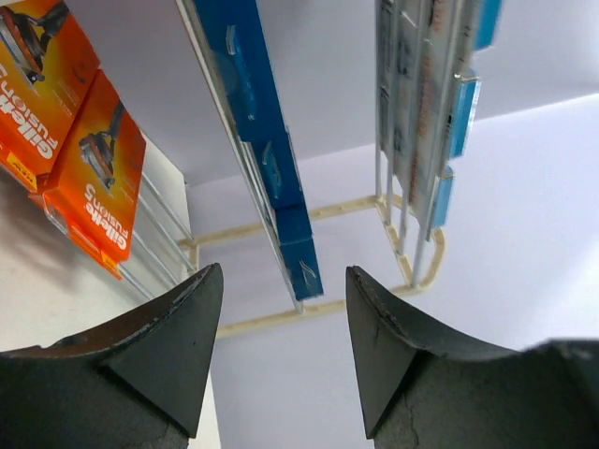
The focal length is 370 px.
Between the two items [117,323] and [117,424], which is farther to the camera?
[117,323]

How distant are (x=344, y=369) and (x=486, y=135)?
569 millimetres

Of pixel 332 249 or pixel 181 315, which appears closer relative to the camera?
pixel 181 315

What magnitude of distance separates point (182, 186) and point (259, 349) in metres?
0.35

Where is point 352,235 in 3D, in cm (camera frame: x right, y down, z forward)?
(11.1, 1.3, 75.0)

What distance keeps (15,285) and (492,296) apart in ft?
2.38

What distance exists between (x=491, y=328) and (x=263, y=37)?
0.67 meters

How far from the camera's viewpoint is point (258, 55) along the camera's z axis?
0.22m

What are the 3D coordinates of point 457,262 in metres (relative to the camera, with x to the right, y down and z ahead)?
(0.312, 0.066, 0.718)

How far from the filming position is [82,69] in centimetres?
33.4

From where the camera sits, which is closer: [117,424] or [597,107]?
[117,424]

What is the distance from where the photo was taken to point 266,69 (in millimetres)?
224

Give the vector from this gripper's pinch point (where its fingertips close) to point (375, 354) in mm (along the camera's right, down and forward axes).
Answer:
(25, 15, -56)

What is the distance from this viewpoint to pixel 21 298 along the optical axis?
27.9cm

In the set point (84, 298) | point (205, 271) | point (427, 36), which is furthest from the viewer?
point (84, 298)

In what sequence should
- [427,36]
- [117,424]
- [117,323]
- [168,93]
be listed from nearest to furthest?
[117,424]
[117,323]
[427,36]
[168,93]

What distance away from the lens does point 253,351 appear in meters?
0.71

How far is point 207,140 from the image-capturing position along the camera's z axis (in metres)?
0.67

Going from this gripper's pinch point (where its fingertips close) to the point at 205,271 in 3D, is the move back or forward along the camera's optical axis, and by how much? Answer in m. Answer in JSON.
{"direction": "back", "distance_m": 0.018}

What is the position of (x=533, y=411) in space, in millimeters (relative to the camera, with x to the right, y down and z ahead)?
(24, 19, 37)

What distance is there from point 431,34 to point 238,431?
0.69 meters

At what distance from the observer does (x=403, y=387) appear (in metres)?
0.07

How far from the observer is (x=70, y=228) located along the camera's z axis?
10.89 inches

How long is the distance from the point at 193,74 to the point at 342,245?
0.42 meters

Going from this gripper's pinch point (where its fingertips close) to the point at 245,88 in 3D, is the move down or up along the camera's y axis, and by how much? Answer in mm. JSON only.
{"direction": "up", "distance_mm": 103}

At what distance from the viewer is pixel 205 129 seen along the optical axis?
634 millimetres

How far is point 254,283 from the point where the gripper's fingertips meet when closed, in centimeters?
60.7
